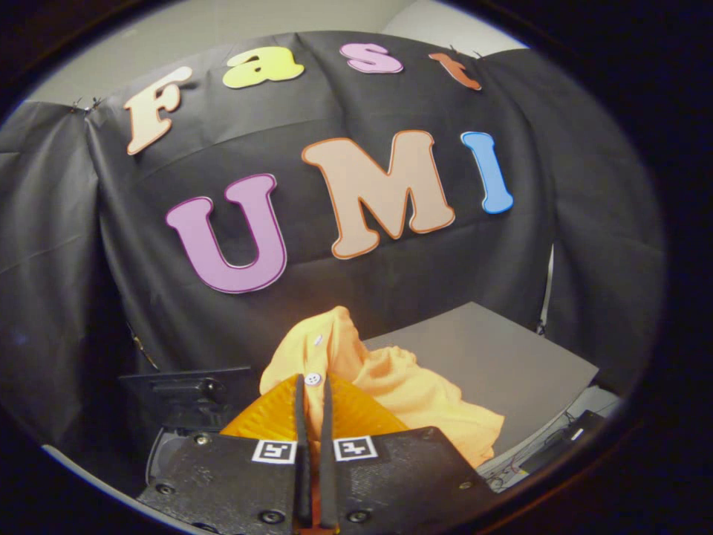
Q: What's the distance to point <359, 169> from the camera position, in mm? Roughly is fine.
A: About 489 millimeters.
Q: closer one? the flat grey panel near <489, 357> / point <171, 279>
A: The flat grey panel near <489, 357>.
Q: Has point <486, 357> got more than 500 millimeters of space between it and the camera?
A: No.
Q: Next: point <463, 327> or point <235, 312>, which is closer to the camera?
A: Point <463, 327>.
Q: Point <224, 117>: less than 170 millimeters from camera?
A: No.
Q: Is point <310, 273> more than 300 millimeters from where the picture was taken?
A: Yes.
